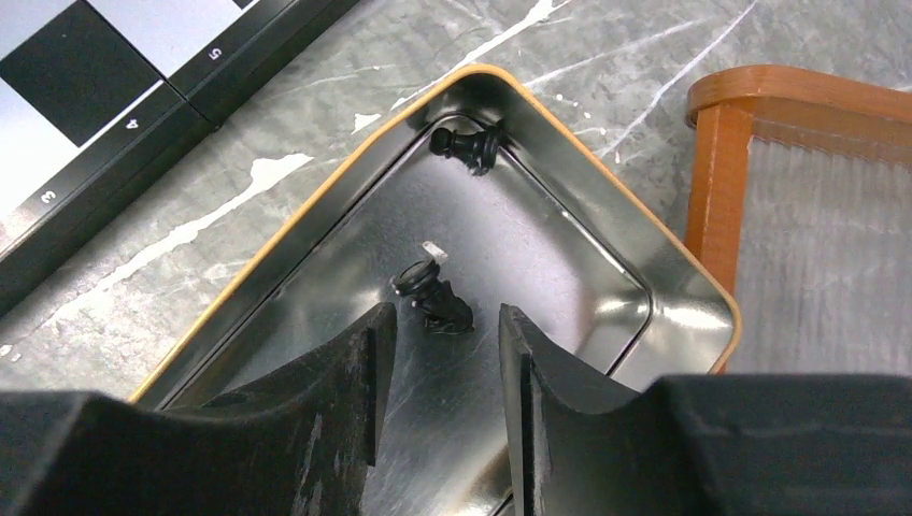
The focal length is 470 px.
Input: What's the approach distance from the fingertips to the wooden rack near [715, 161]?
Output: 51 millimeters
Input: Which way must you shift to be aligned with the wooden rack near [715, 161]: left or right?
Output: right
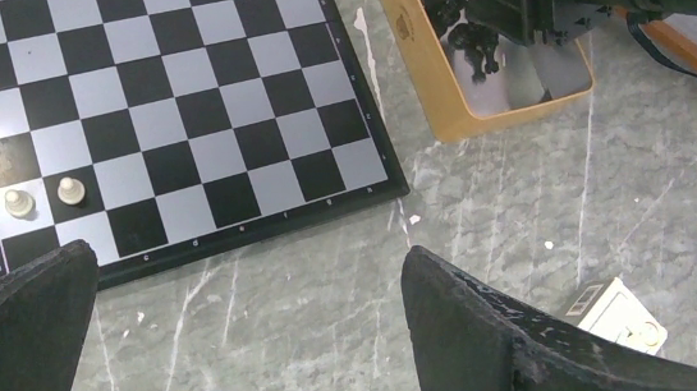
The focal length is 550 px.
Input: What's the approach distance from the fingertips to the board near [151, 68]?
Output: 221 millimeters
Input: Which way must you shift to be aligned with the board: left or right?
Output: left
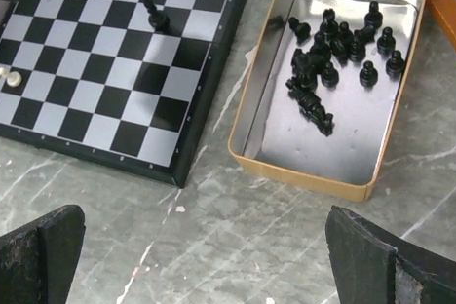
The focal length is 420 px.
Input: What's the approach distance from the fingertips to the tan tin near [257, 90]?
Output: 212 millimeters
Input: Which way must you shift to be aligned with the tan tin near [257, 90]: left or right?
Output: right
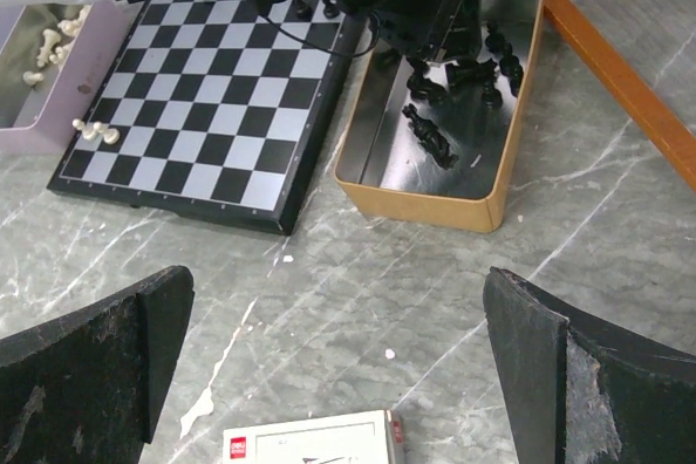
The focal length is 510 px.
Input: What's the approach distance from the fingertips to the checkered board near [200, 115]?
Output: 299 millimeters
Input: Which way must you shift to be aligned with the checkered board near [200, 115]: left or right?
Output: left
